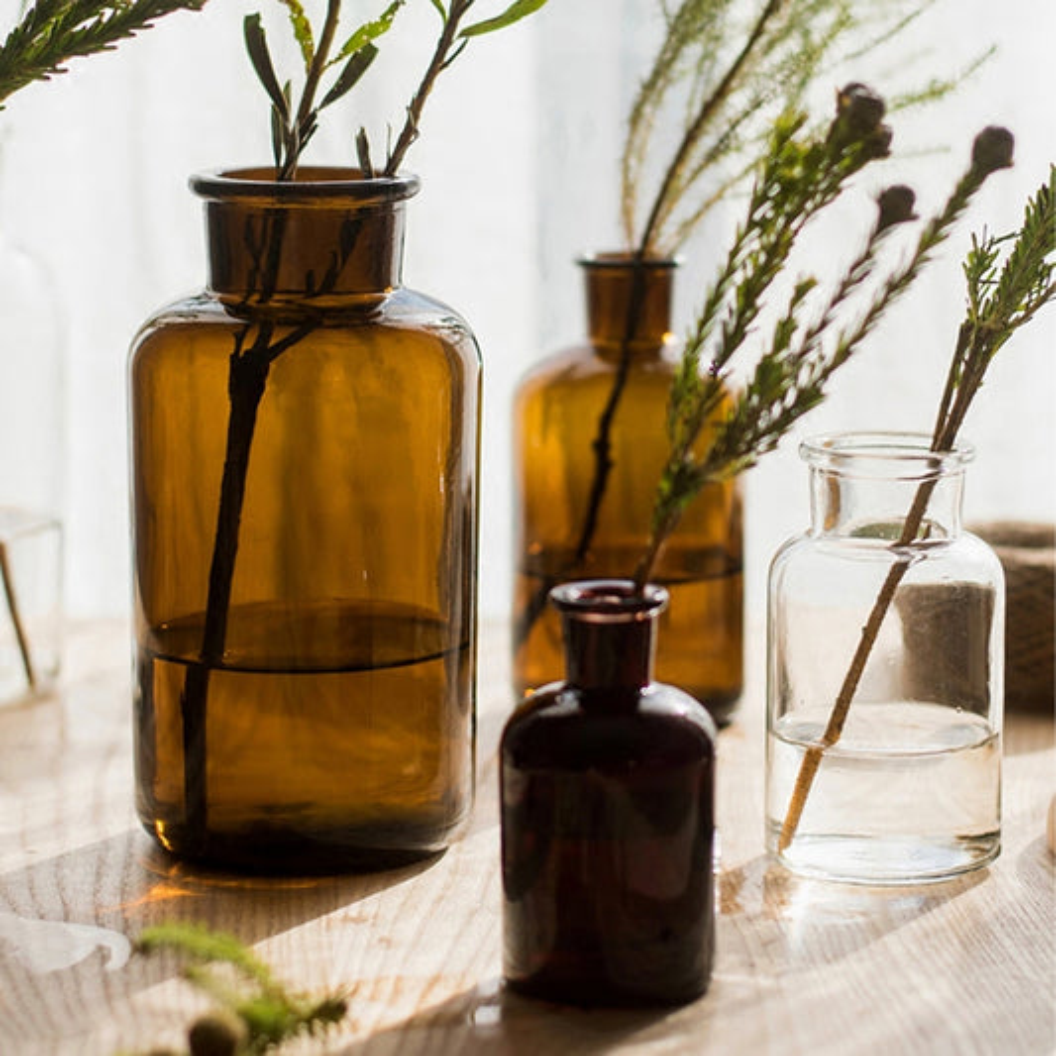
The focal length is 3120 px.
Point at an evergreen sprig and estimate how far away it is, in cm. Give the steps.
Position in the image: (967, 371)
Opposite edges: (783, 846), (1051, 169)
Size in the image = √((1051 − 783)² + (846 − 169)²) = 728 px
Physical size ≈ 20.7 cm
Distance from the camera = focal length × physical size ÷ size in the image = 3120 × 20.7 ÷ 728 = 88.7 cm
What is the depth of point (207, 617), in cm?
91.5
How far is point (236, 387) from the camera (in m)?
0.901
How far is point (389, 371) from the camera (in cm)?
90.8
